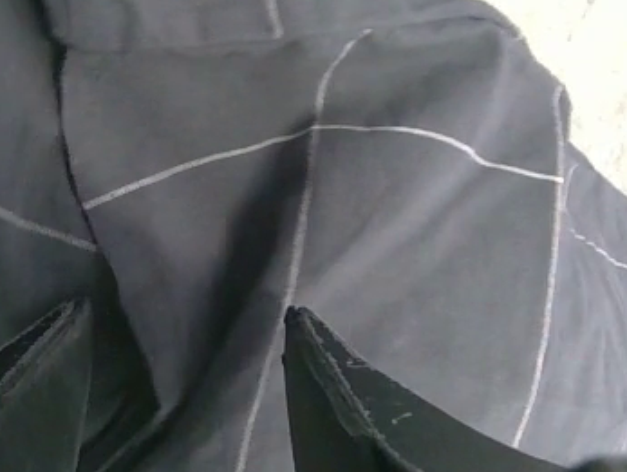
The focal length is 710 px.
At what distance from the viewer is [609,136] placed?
1.260 feet

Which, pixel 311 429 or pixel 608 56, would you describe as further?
pixel 608 56

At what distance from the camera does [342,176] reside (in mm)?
168

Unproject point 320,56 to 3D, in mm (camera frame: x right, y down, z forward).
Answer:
(1, -42, 169)

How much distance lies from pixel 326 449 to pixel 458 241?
0.104 m

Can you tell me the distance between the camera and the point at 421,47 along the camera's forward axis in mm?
185

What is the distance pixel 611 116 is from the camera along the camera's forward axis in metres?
0.374

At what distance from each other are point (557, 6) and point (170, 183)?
20.1 cm

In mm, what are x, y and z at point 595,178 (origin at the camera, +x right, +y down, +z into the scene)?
(122, -25, 327)

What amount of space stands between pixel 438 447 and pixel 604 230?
26.4 cm

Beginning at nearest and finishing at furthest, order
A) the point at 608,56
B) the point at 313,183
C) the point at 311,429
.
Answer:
the point at 311,429 < the point at 313,183 < the point at 608,56

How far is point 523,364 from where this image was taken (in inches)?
8.11

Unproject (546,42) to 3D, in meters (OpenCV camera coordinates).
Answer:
(0.091, -0.077, 0.293)

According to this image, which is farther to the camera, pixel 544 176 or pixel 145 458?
pixel 544 176

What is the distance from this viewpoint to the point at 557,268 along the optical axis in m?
0.218

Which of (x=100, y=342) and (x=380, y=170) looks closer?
(x=100, y=342)

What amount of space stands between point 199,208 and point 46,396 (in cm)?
6.2

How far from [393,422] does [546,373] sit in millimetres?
139

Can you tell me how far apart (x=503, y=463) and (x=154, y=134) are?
0.330ft

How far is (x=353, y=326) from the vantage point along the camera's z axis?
172 mm

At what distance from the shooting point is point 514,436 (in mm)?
206

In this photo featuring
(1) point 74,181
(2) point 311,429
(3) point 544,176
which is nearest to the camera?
(2) point 311,429

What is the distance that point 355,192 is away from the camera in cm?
16.9
